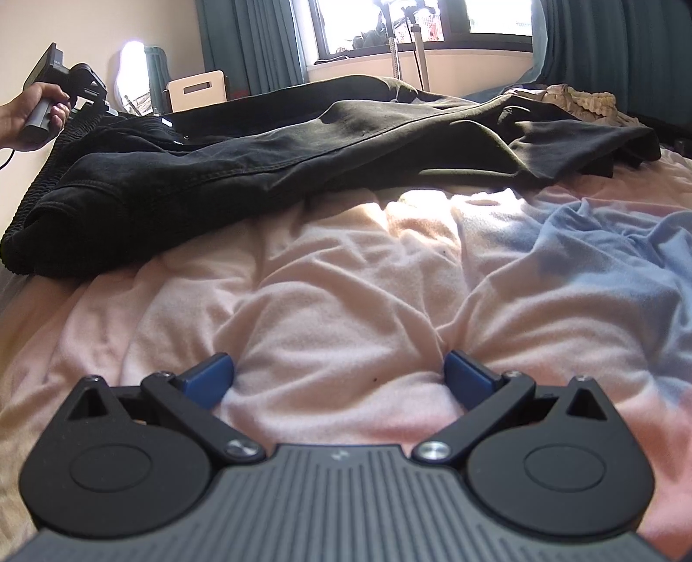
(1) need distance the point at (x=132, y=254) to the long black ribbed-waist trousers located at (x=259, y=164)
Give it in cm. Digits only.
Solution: 12.5
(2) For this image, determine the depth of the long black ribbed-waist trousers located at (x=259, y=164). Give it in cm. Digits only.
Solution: 24.7
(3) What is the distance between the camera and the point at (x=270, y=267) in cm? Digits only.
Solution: 20.1
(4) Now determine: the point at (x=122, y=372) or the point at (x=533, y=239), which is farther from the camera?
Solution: point at (x=533, y=239)
